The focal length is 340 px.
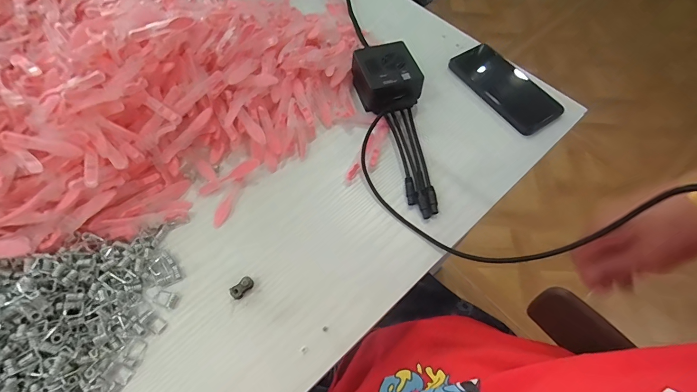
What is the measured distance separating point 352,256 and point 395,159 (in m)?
0.133

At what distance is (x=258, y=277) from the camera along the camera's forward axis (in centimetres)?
35.5

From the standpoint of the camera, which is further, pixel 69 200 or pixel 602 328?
pixel 602 328

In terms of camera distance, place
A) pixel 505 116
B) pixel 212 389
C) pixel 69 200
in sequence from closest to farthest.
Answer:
pixel 212 389 < pixel 69 200 < pixel 505 116

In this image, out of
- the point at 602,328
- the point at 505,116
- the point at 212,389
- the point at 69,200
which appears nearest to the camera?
the point at 212,389

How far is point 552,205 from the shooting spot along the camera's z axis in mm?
1355

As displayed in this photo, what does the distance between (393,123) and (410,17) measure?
0.229 metres

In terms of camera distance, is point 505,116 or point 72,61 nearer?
point 72,61

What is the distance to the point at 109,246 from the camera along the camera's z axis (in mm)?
354

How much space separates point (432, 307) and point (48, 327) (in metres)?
0.418

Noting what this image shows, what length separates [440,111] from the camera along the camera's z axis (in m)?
0.467

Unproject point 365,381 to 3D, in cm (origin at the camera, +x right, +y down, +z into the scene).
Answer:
(1.9, 20.5, 38.0)

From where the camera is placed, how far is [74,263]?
0.329 meters

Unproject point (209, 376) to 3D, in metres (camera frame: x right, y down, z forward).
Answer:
(-0.123, 0.159, 0.305)

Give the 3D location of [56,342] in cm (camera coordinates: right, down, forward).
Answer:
(-25.1, 12.7, 29.7)

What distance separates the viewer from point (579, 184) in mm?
1382

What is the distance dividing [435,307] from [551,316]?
0.140 m

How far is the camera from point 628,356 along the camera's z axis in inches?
8.74

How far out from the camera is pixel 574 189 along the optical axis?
137.4 centimetres

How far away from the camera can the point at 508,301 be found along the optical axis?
3.631ft

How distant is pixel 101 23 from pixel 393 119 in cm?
34.4

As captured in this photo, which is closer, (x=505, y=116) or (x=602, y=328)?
(x=602, y=328)

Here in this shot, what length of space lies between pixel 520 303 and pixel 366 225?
94.6 cm
